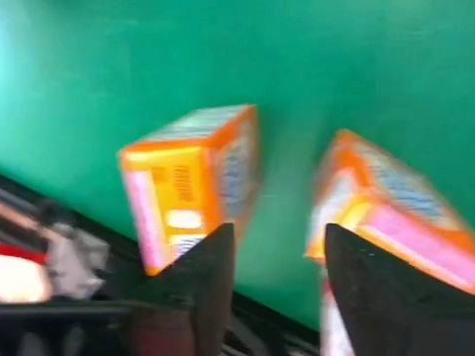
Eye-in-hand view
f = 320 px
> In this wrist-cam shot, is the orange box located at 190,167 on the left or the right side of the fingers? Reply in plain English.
Horizontally, the orange box located at 190,167 is offset from the gripper to the left.
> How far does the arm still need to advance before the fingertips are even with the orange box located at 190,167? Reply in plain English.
The orange box located at 190,167 lies ahead of the gripper tips, along the gripper axis, by 3.7 cm.
